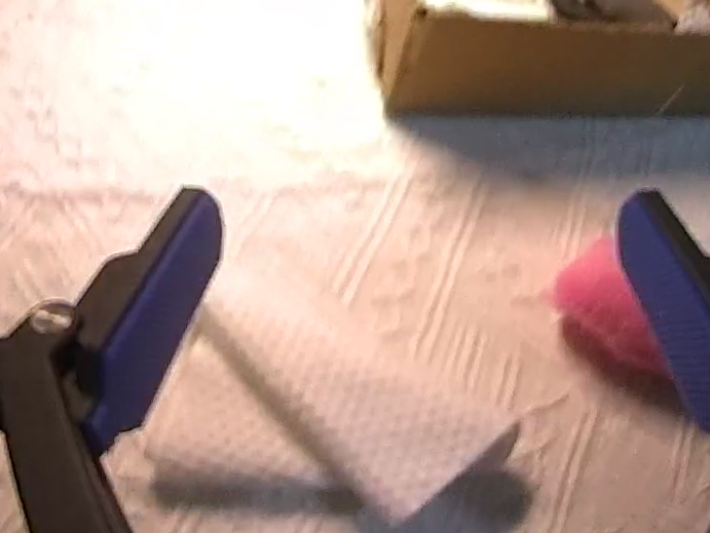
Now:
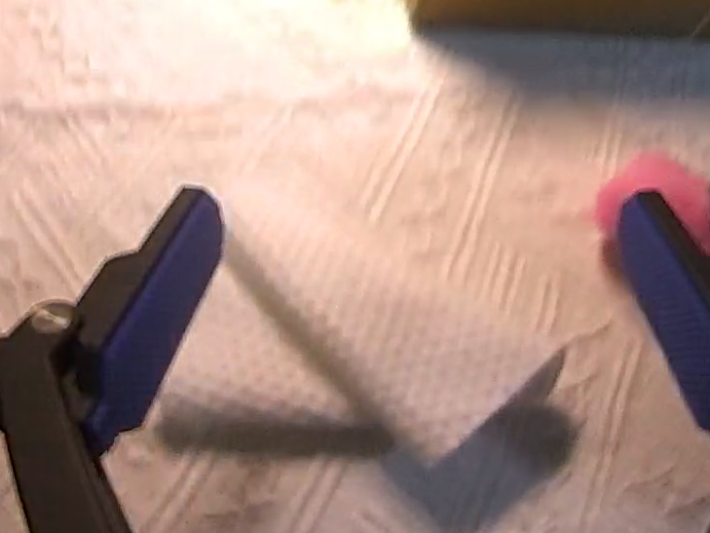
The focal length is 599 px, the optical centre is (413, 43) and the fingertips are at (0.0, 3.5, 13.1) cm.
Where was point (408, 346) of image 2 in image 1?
[375, 420]
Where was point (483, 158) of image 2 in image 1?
[450, 242]
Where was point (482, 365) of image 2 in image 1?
[441, 439]
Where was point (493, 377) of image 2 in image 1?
[450, 449]
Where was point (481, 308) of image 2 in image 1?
[443, 385]
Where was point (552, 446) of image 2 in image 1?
[509, 507]
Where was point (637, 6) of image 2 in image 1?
[603, 89]
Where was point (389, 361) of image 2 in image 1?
[357, 434]
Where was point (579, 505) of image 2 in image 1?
out of view
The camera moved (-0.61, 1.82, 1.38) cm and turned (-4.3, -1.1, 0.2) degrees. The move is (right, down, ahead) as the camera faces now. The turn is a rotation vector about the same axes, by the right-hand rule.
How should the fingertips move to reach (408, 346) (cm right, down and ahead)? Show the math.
In image 1: (375, 420)
Lens distortion: too large to triangulate
Estimated depth ≈ 13.4 cm
Right of the camera ≈ -0.1 cm
Down from the camera ≈ 7.5 cm
Offset = (right, down, depth) - fingertips = (-0.1, 7.5, 13.4) - (0.0, 3.5, 13.1) = (-0.1, 4.0, 0.3) cm
Between the fingers? no
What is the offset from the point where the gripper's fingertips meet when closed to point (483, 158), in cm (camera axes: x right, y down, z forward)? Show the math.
In image 1: (450, 242)
Lens distortion: too large to triangulate
Estimated depth ≈ 20.9 cm
Right of the camera = (x - centre x) · depth / focal length = (483 - 413) · 20.9 / 599 = 2.4 cm
Down from the camera = (y - centre y) · depth / focal length = (158 - 43) · 20.9 / 599 = 4.0 cm
Offset = (right, down, depth) - fingertips = (2.4, 4.0, 20.9) - (0.0, 3.5, 13.1) = (2.4, 0.5, 7.8) cm
Between the fingers? no
